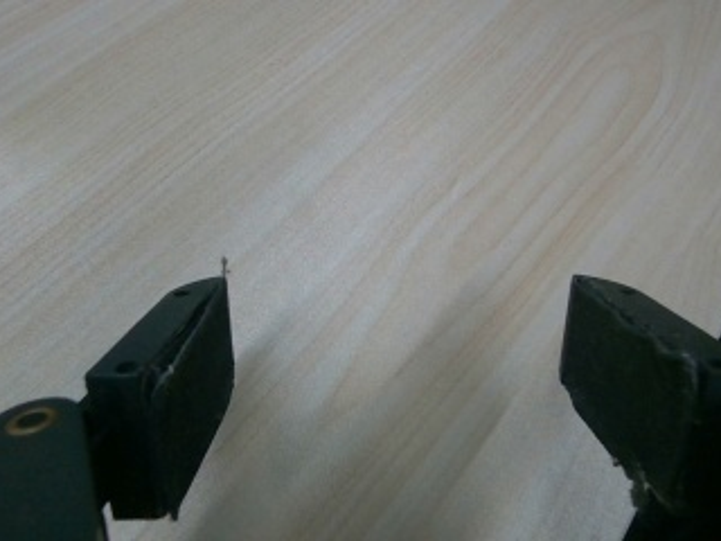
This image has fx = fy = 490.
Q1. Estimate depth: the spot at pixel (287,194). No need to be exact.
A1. Roughly 133 millimeters

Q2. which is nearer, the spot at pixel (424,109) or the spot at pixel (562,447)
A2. The spot at pixel (562,447)

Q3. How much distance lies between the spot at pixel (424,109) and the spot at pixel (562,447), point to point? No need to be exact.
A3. Roughly 102 millimeters

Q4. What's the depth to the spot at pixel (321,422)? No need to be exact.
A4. Roughly 108 millimeters

